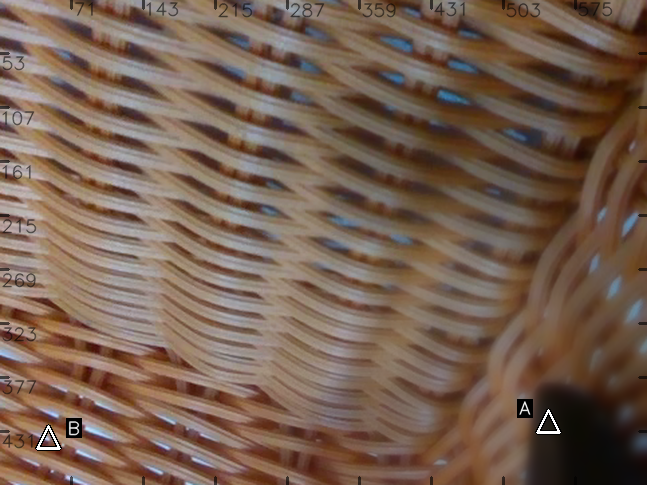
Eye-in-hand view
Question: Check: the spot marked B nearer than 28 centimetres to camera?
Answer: yes

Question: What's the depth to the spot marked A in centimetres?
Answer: 11.4 centimetres

